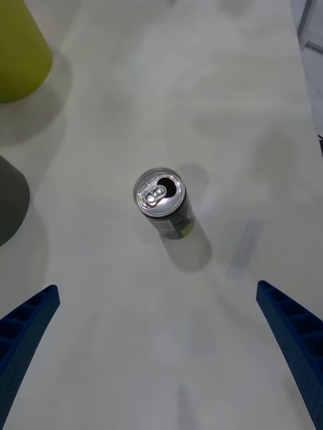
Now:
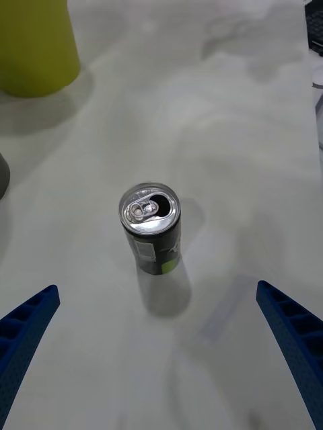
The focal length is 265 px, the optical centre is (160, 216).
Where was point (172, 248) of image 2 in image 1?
[186, 217]
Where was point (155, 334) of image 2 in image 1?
[189, 286]
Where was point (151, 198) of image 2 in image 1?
[157, 183]
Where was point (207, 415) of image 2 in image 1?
[244, 335]
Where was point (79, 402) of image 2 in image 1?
[145, 348]
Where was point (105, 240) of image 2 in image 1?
[128, 220]
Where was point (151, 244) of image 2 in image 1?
[168, 221]
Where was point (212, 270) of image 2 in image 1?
[225, 223]
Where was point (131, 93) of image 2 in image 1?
[109, 68]
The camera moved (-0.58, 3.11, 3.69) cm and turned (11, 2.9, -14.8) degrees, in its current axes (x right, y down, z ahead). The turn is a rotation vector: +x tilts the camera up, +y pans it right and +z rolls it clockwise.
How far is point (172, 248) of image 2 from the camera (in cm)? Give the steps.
Same point in image 1: (186, 217)
Lens distortion: small
With the camera's turn undone = (186, 217) rotated by (-11, -2.9, 14.8) degrees = (165, 273)
Disparity in y = 273 - 248 = 25 px
Pixels from centre = 273 - 216 = 57 px
Depth = (focal length * move down - pixels from centre * move ahead) / disparity = (265 * 3.11 - 57 * 3.69) / 25 = (824.15 - 210.33) / 25 = 613.82 / 25 = 24.6 cm
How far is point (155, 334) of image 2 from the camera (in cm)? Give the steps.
Same point in image 1: (189, 286)
Lens distortion: small
With the camera's turn undone = (189, 286) rotated by (-11, -2.9, 14.8) degrees = (150, 347)
Disparity in y = 347 - 334 = 13 px
Pixels from centre = 347 - 216 = 131 px
Depth = (focal length * move down - pixels from centre * move ahead) / disparity = (265 * 3.11 - 131 * 3.69) / 13 = (824.15 - 483.39) / 13 = 340.76 / 13 = 26.2 cm
